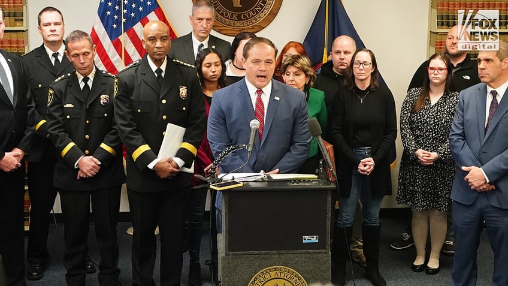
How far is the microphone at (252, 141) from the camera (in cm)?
305.1
